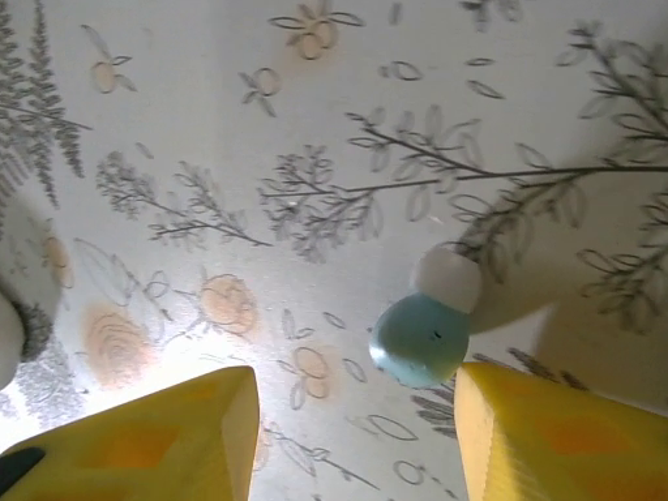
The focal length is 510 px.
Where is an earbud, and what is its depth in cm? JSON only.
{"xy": [420, 335], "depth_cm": 9.1}
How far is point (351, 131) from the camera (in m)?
0.097
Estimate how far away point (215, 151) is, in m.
0.116
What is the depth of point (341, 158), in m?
0.100
